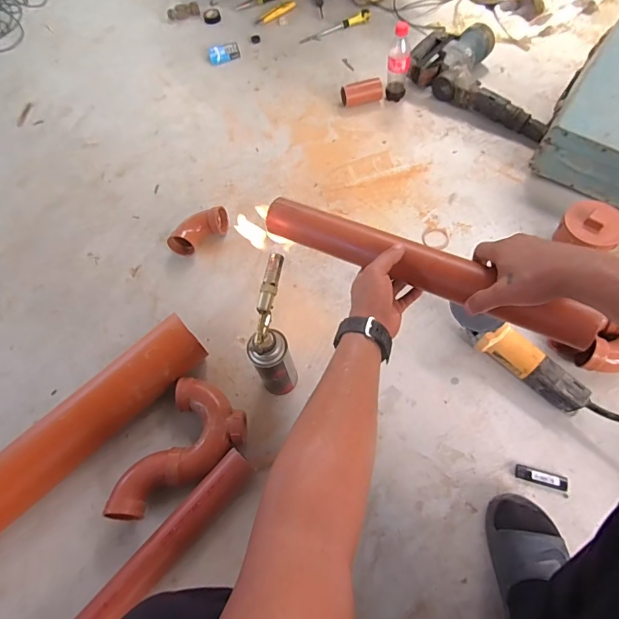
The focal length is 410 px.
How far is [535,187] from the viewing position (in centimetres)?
93.1

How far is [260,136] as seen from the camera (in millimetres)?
1094

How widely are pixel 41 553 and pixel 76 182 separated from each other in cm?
83.7

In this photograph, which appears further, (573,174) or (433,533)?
(573,174)

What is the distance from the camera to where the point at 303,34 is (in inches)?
49.74

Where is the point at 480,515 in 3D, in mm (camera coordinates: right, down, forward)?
(268, 324, 650)

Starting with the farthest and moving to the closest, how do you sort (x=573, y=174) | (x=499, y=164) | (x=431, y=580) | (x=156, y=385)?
(x=499, y=164) > (x=573, y=174) > (x=156, y=385) > (x=431, y=580)

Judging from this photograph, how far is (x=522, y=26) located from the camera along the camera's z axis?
3.955ft

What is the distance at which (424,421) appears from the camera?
72.9 centimetres

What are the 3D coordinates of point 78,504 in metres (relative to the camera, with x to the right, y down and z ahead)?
(-0.392, 0.330, 0.703)

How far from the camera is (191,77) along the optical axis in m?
1.216

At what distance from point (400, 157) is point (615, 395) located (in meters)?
0.678

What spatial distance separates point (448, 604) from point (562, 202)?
32.09 inches

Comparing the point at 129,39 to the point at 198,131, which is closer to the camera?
the point at 198,131

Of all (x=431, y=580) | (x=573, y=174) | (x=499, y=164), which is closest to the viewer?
(x=431, y=580)

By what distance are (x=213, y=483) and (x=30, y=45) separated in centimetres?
149.5

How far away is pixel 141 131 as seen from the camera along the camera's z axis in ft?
3.716

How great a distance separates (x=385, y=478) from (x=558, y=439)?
293mm

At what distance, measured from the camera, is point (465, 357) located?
2.548 ft

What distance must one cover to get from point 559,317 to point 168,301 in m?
0.723

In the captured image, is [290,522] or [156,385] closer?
[290,522]

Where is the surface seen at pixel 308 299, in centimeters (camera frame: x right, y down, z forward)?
(-0.2, -2.1, 87.0)

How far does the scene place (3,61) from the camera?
4.210 ft
